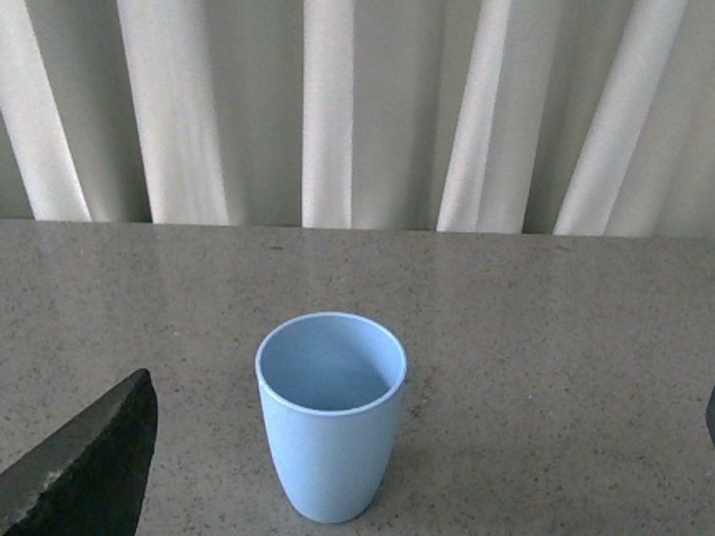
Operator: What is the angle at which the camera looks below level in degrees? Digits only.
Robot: 33
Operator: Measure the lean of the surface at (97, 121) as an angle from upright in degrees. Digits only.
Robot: 1
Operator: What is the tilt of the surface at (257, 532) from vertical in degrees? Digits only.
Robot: 90
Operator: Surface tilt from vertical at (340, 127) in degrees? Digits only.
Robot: 7
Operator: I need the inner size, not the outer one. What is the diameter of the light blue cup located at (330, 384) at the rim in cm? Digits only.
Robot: 7.5
